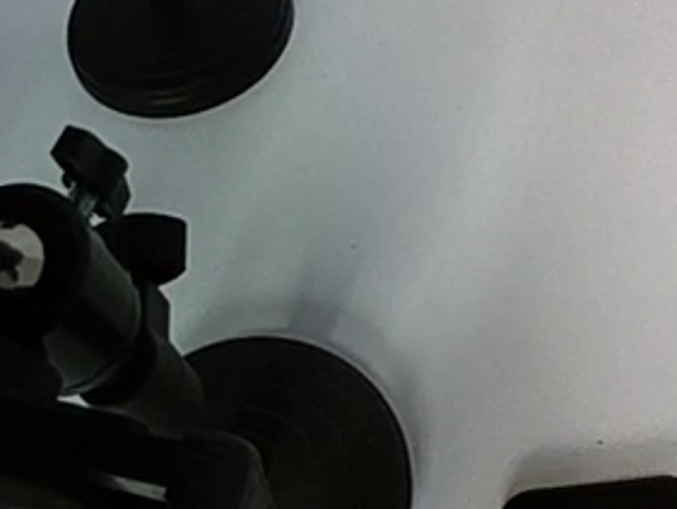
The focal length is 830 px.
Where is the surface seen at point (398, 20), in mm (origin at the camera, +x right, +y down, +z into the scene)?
(31, -109, 382)

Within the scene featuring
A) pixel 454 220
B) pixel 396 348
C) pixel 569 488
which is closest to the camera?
pixel 569 488

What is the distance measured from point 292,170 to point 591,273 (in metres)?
0.13

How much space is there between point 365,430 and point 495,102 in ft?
0.51

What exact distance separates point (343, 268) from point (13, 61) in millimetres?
209

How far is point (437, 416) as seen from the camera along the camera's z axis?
0.976 ft

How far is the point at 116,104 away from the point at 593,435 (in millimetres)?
251

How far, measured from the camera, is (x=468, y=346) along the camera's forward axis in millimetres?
309

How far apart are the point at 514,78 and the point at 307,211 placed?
4.42 inches

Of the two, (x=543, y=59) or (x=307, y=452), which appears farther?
(x=543, y=59)

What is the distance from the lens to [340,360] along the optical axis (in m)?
0.30

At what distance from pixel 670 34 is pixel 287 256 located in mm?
209

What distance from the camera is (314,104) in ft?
1.19

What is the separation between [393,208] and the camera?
1.107 feet

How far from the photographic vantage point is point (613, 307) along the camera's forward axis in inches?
12.20

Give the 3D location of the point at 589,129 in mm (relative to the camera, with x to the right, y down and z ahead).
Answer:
(109, -52, 346)

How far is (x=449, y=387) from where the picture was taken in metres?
0.30

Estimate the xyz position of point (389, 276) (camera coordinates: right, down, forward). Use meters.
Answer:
(0.020, 0.008, 0.324)

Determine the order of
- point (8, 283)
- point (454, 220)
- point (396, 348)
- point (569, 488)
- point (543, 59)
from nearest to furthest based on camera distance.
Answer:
1. point (8, 283)
2. point (569, 488)
3. point (396, 348)
4. point (454, 220)
5. point (543, 59)

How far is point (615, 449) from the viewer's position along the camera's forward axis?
11.26 inches

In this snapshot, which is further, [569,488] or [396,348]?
[396,348]

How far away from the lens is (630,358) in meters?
0.30

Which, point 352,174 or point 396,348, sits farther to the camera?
point 352,174
